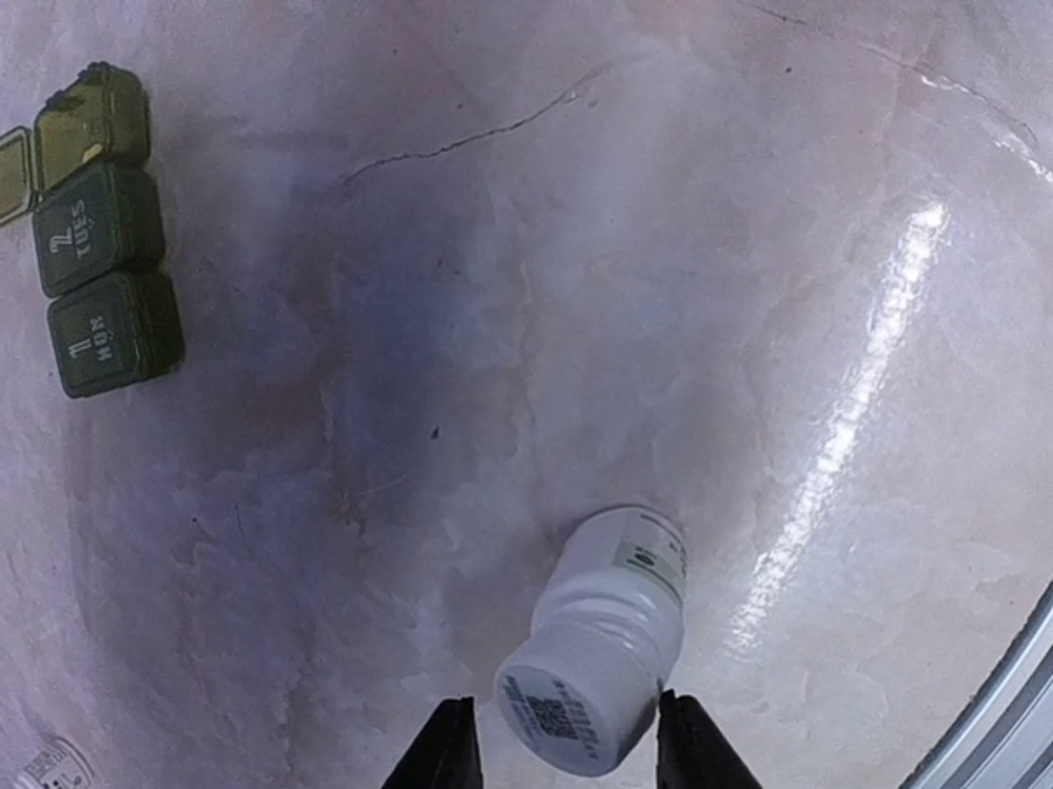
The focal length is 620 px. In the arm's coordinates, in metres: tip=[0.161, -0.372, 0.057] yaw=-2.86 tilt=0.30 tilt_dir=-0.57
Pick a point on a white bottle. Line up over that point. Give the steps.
White bottle: pixel (579, 688)
Going straight down, the gripper lands at: (567, 723)
Offset right in the picture ≈ 0.003 m
Offset up in the picture ≈ 0.014 m
Picture right, in the arm's axes = (cos(yaw), sin(yaw)) = (cos(-2.86), sin(-2.86)) = (-0.961, -0.278)
Picture up, in the arm's axes = (-sin(yaw), cos(yaw)) = (0.278, -0.961)
Move = offset right * picture right + offset up * picture up = 0.003 * (-0.961, -0.278) + 0.014 * (0.278, -0.961) = (0.001, -0.014) m
New position = tip + move = (0.161, -0.372) + (0.001, -0.014) = (0.162, -0.386) m
Length of the move = sqrt(0.001^2 + (-0.014)^2) = 0.014 m
Lined up before the move (within 0.02 m)? 0.014 < 0.02, so yes
